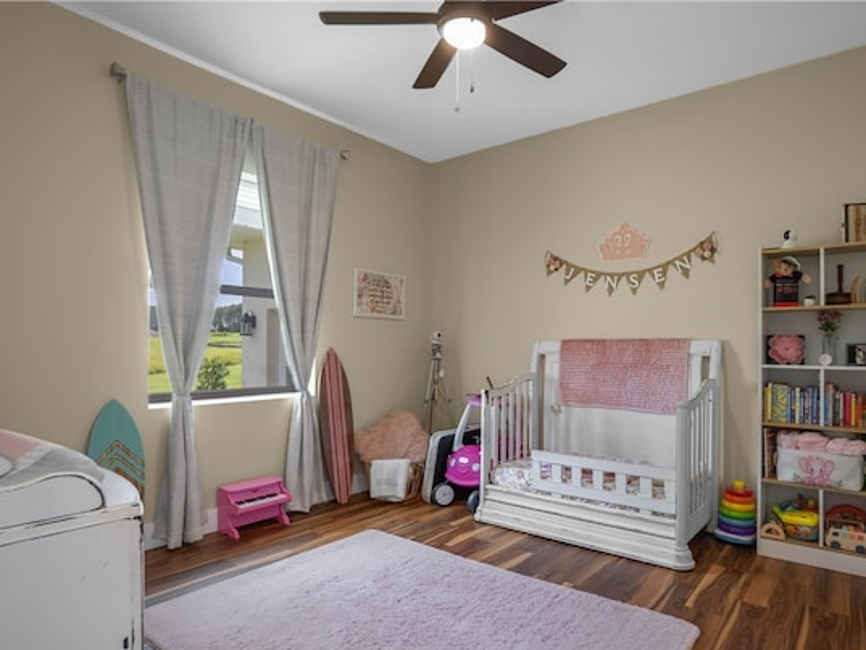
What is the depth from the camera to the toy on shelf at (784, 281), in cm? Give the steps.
Edges: (786, 256), (786, 307)
Physical size across the view ≈ 27.1 cm
Size in pixels = 307 − 256 = 51 px
Focal length ≈ 530 px
Depth = focal length × physical size / size in pixels = 530 × 27.1 / 51 = 281.6 cm
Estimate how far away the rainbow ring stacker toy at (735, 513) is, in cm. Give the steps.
Edges: (743, 481), (733, 544)
Physical size across the view ≈ 34.2 cm
Size in pixels = √((743 − 733)² + (544 − 481)²) = 64 px
Depth = focal length × physical size / size in pixels = 530 × 34.2 / 64 = 283.2 cm
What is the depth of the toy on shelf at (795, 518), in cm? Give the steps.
Edges: (771, 512), (818, 512)
Physical size across the view ≈ 24.3 cm
Size in pixels = 818 − 771 = 47 px
Depth = focal length × physical size / size in pixels = 530 × 24.3 / 47 = 274.0 cm
